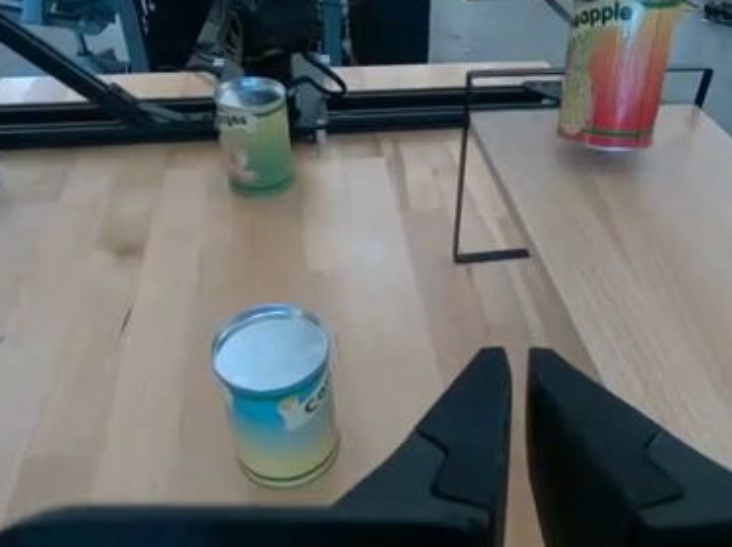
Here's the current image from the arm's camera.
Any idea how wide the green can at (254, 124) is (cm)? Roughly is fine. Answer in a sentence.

That'd be about 6 centimeters.

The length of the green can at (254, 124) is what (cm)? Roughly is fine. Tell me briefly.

Around 12 centimeters, longest side.

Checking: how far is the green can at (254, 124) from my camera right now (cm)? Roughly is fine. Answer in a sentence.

I'd estimate 60 centimeters.

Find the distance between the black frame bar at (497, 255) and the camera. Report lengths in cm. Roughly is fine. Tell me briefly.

Maybe 60 centimeters.

